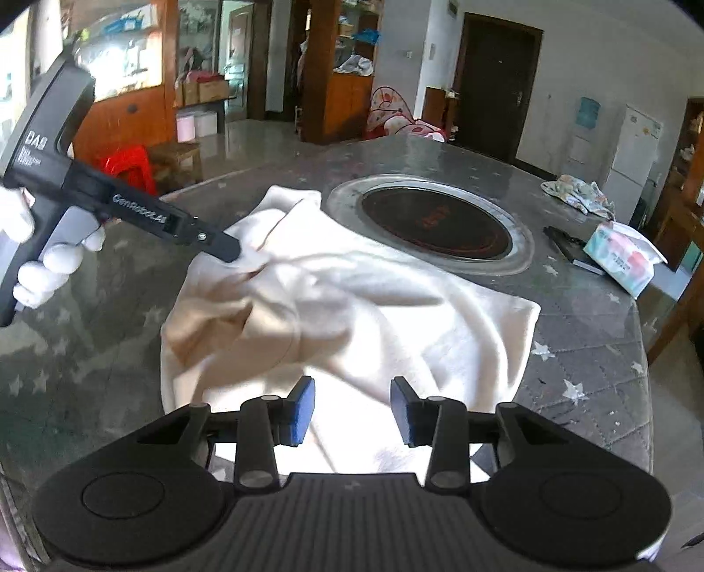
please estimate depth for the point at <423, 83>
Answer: It's about 308.2 cm away.
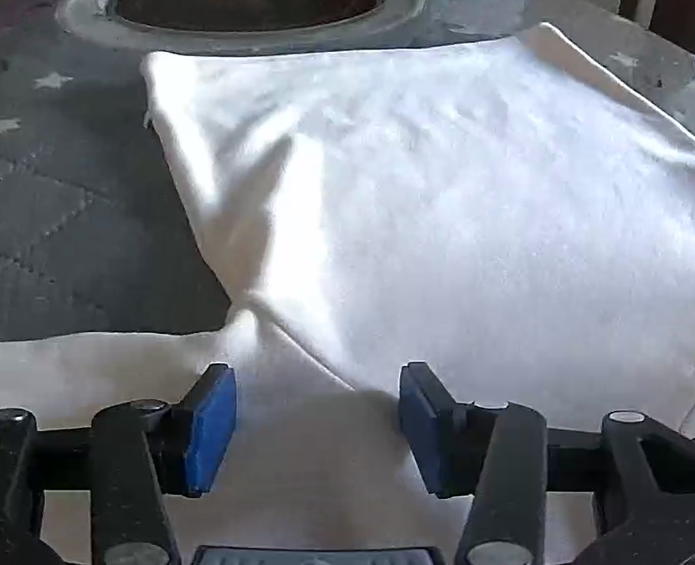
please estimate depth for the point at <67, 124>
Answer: It's about 29.2 cm away.
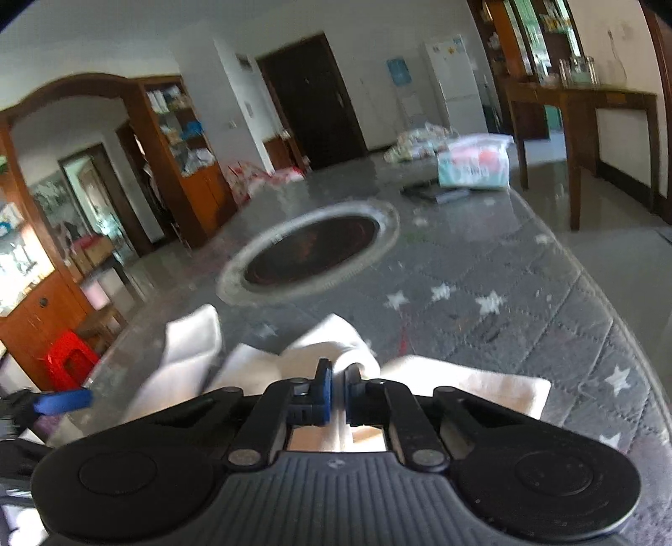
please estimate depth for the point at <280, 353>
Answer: It's about 29.7 cm away.
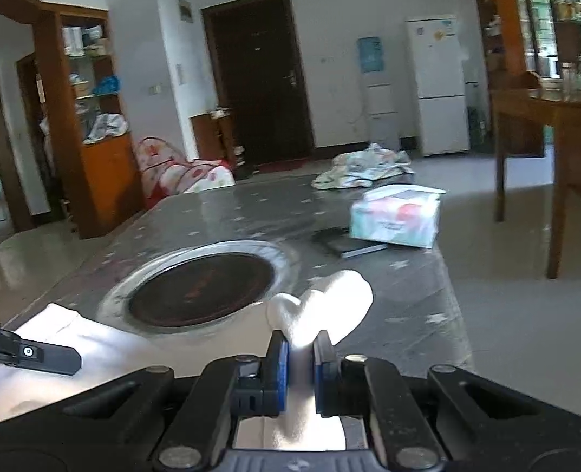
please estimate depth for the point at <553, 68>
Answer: It's about 302.9 cm away.
